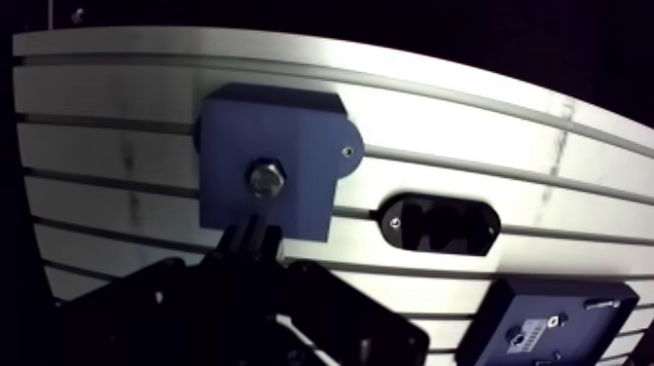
Pixel (526, 315) appears at a camera distance of 331 mm.
The scene depth at pixel (460, 127) is 258 mm.
Looking through the camera, pixel (532, 107) is about 251 mm away.
Seen from the camera, of pixel (228, 214) and pixel (158, 237) the further one is pixel (158, 237).
The camera is separated from pixel (149, 69) by 235 mm.
Looking through the camera, pixel (477, 128) is about 259 mm away.
